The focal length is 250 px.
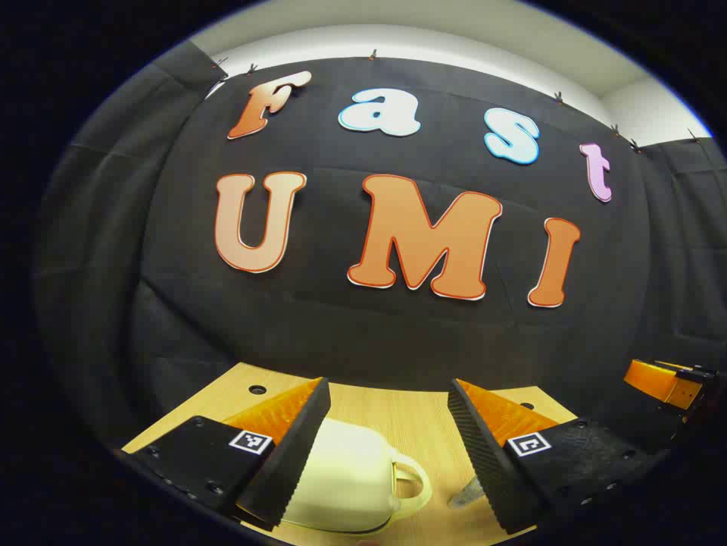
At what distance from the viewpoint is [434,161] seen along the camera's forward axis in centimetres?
58.0

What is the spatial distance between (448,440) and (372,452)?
1.162 ft

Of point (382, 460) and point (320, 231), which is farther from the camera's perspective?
point (320, 231)

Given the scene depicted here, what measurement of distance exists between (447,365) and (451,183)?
65.4 centimetres

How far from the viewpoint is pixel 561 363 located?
69.0 cm

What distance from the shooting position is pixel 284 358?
2.583 feet

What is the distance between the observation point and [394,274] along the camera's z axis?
67.2 centimetres

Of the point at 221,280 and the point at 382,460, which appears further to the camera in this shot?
the point at 221,280

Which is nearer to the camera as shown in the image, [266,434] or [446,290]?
[266,434]

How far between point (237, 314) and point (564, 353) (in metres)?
1.28

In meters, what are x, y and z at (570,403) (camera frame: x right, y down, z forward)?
(0.976, 0.727, 0.675)

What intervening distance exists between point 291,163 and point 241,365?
2.769ft

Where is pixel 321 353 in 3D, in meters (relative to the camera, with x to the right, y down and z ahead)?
(-0.146, 0.302, 0.766)

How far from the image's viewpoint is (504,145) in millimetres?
499

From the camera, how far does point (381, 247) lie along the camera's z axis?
65.1 cm

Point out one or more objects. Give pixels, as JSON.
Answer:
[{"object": "cream suitcase", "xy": [351, 481]}]

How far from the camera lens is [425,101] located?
1.731 feet

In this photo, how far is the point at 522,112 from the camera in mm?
446
